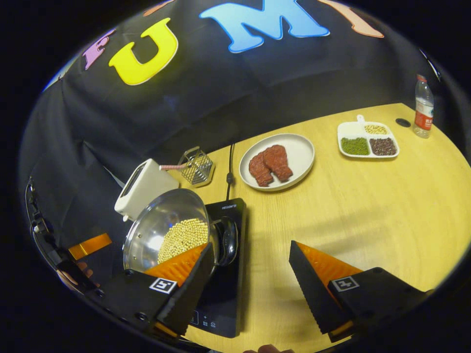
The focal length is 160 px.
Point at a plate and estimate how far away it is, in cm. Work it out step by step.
Pixel: (299, 146)
Edges: (240, 175), (314, 149)
Apparent size = √((314 - 240)² + (175 - 149)²) = 78 px
Real size ≈ 21.3 cm
Depth = focal length · real size / apparent size = 160 · 21.3 / 78 = 43.7 cm
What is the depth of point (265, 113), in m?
0.521
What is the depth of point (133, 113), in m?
0.464
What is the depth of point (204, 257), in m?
0.114
